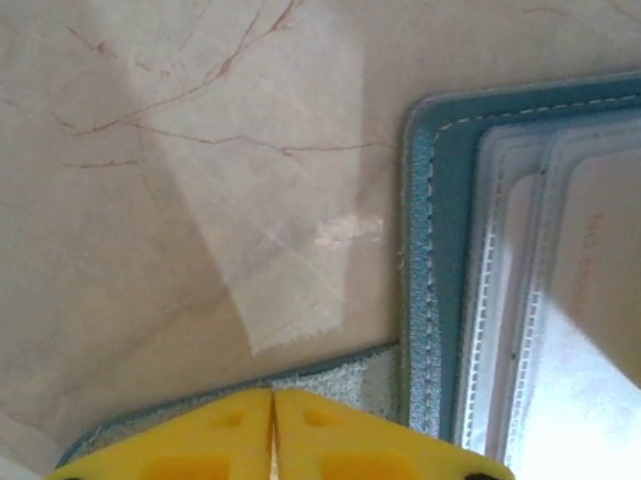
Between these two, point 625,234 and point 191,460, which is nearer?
point 191,460

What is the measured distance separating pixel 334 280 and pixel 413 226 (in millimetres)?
15

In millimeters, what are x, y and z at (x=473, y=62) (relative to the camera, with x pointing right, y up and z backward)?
(22, 25, -81)

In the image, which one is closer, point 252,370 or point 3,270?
point 3,270

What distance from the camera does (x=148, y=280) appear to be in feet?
0.258

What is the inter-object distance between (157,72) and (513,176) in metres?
0.052

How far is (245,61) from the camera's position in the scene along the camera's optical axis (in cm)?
7.0

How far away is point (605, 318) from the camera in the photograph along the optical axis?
10.1 cm

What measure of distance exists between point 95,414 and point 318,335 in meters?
0.037

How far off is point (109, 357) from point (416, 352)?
4.8cm

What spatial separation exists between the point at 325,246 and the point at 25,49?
4.8 centimetres

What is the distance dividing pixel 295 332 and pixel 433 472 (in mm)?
32

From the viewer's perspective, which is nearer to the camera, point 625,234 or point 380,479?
point 380,479

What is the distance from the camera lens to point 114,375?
0.083 m

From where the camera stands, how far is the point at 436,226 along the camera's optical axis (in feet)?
0.280

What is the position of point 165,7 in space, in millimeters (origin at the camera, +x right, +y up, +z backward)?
(-18, 27, -64)

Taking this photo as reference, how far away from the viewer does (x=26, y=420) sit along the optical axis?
0.082m

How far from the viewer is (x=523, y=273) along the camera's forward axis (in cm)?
9.1

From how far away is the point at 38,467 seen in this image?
86mm

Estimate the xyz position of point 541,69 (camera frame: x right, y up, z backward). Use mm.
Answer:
(33, 25, -85)

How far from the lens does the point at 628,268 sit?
0.321 feet
